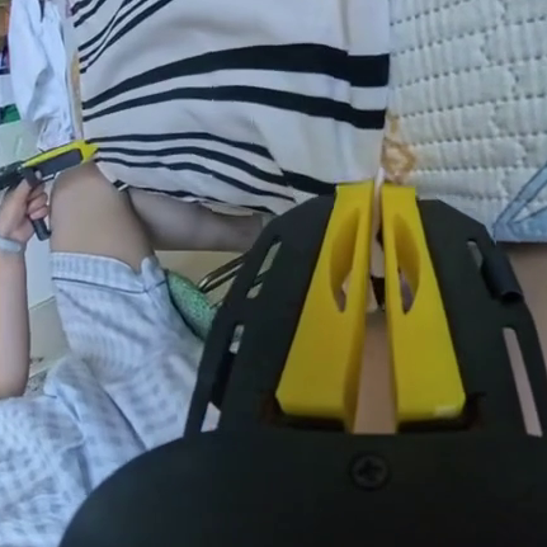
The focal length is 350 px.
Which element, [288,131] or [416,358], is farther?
[288,131]

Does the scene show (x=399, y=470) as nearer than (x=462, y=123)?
Yes

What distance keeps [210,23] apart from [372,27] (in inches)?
4.69

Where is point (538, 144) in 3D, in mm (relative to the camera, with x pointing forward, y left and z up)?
(88, -85, 40)

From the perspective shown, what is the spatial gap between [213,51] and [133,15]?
4.98 inches

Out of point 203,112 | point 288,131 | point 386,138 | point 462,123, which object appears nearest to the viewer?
point 462,123

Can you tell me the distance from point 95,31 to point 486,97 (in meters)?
0.41

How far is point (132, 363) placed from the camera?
15.07 inches

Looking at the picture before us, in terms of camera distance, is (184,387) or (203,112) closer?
(203,112)

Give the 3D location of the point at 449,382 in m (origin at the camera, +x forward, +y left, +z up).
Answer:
(0.061, -0.032, -0.022)

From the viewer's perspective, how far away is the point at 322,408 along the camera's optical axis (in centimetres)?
6.5

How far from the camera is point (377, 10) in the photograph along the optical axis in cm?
10.9

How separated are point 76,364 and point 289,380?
0.39 m

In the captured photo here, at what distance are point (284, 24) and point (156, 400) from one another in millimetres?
323

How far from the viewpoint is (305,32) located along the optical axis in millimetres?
139

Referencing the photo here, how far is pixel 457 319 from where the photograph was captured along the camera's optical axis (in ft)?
0.23

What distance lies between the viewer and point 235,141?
0.737 ft

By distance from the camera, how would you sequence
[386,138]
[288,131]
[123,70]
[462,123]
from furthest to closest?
1. [123,70]
2. [288,131]
3. [386,138]
4. [462,123]

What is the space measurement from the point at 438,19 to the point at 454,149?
50 mm

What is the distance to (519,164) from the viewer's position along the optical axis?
0.10 m

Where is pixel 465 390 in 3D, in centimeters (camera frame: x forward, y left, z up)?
(6.0, -3.4, -2.4)

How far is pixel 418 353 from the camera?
67mm

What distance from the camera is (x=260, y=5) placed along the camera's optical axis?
0.487ft
